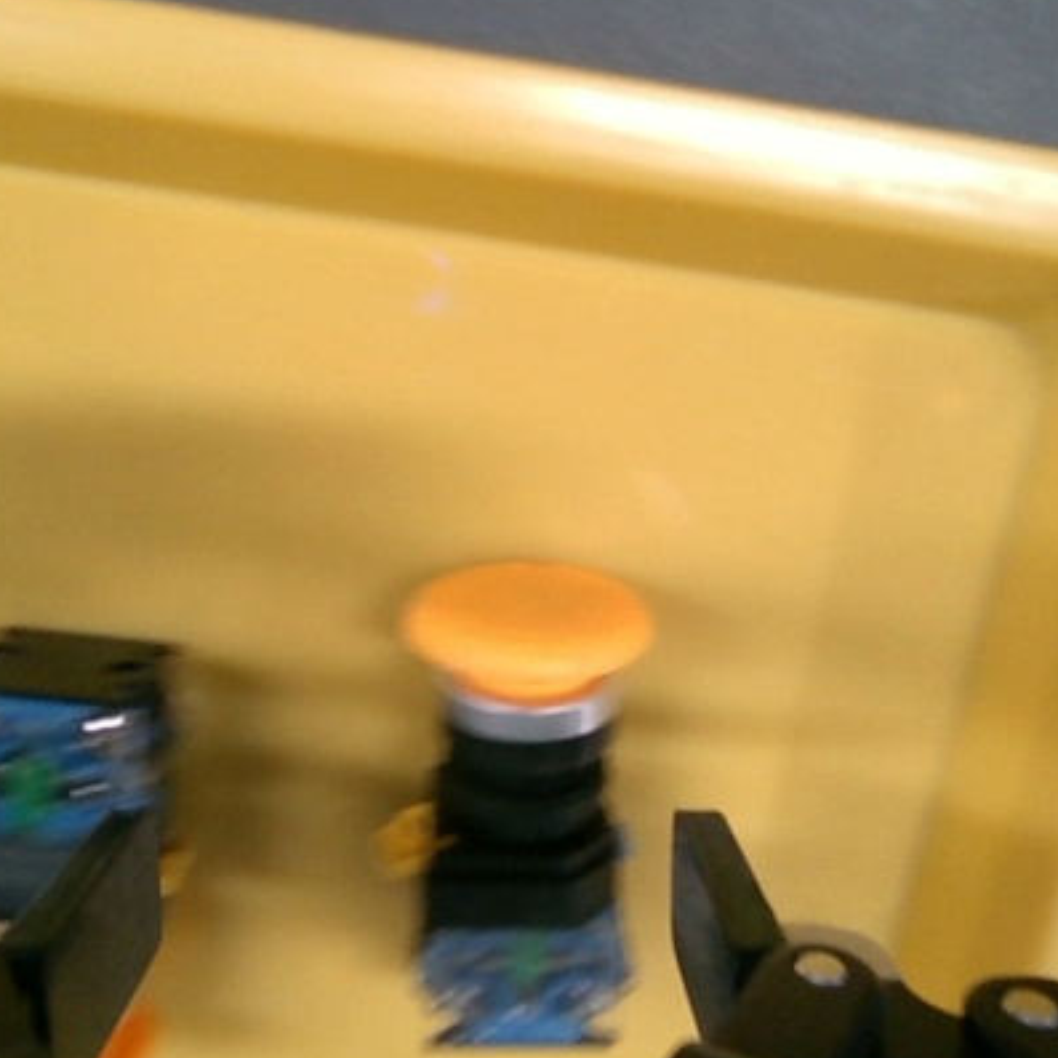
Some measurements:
If I'm looking through this camera, how far away is the yellow-capped button at (526, 632) in inches? Round it. Number only. Answer: 7
Across, is the yellow-capped button at (526, 632) bigger than 0.69in? Answer: yes
